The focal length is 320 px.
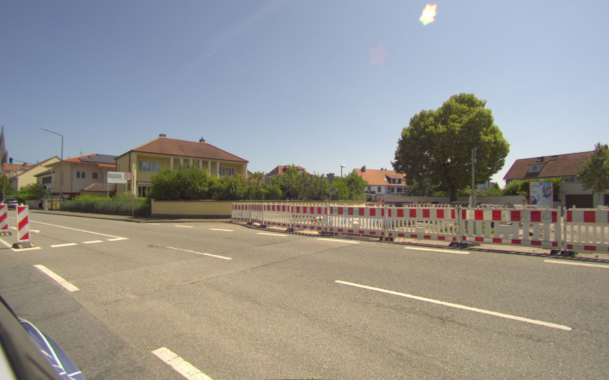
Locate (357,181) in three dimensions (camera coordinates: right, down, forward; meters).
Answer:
(4.90, -0.59, 27.00)

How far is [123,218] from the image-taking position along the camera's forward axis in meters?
21.4

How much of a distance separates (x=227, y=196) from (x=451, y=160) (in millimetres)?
22938

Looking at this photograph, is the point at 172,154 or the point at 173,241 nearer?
the point at 173,241

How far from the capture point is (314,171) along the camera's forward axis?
2219cm

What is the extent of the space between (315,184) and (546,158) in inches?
2303

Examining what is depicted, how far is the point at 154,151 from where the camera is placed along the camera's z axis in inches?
1506

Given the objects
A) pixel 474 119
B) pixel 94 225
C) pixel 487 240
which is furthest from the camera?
pixel 474 119

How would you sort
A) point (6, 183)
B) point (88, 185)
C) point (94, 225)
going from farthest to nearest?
point (6, 183) → point (88, 185) → point (94, 225)

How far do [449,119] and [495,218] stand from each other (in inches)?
1174

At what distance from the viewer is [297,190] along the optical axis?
2171cm

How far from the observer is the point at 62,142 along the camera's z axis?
37.8 metres

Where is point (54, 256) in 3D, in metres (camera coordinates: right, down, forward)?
(-6.10, 1.63, 7.85)

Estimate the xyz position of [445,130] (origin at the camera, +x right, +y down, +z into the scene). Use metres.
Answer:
(14.37, -5.55, 31.16)

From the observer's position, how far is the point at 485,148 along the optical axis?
1180 inches

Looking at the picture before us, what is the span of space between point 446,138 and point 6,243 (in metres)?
32.3

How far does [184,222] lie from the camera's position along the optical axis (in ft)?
60.1

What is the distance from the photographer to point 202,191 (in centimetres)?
2070

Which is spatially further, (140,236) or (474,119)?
(474,119)

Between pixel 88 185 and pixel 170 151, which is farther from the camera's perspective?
pixel 88 185

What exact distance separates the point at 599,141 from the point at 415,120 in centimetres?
1570

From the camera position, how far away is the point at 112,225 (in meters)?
16.4

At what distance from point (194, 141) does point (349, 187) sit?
1145 inches
